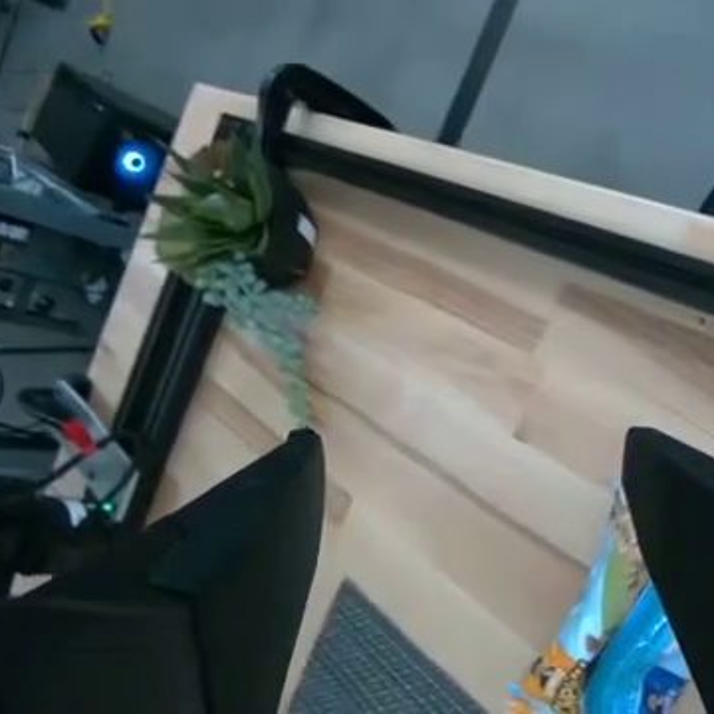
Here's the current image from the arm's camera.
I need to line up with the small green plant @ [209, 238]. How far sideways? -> left 15.3 cm
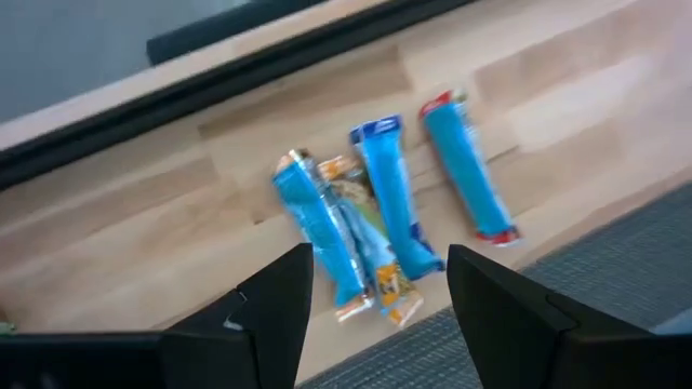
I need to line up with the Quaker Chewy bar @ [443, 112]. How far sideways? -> right 6.3 cm
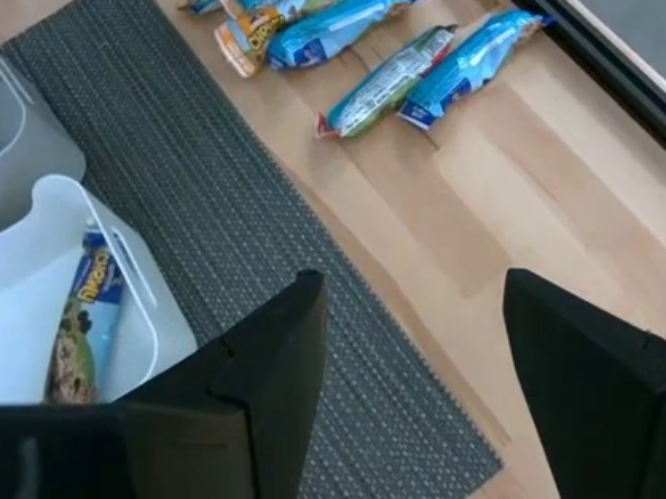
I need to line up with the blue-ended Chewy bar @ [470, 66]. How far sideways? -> right 5.6 cm
